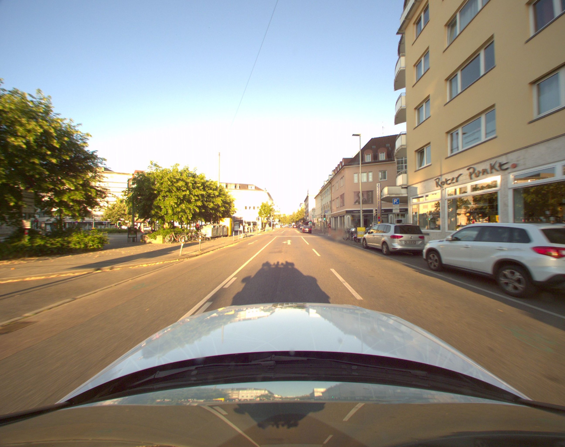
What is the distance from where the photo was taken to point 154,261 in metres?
9.18

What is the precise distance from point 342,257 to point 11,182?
46.6ft

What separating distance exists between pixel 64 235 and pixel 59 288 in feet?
28.2

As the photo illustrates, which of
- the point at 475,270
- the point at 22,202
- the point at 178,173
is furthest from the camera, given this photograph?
the point at 178,173

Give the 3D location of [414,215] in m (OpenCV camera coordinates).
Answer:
(9.76, -0.48, 16.10)

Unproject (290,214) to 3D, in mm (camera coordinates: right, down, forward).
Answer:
(1384, -2563, 72467)

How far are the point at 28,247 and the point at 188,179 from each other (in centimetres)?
1114

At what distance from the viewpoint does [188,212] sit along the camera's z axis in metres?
18.8

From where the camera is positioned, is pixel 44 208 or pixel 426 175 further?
pixel 426 175

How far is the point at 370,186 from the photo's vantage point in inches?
1315

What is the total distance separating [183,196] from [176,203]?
91 centimetres

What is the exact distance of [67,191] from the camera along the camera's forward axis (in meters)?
10.7

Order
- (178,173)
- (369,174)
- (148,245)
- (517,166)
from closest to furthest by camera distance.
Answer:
(517,166) < (148,245) < (178,173) < (369,174)

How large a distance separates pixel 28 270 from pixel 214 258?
19.8 feet

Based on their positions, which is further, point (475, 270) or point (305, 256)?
point (305, 256)

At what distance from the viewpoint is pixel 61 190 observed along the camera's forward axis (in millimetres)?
10494

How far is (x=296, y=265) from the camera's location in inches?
296

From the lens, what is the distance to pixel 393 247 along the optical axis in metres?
10.1

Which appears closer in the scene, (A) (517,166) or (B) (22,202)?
(A) (517,166)

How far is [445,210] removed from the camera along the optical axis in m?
12.6

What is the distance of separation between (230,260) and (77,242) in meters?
9.19

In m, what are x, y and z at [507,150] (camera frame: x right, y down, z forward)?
(9.43, -3.03, 9.03)

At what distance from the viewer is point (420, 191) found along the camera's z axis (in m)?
15.1
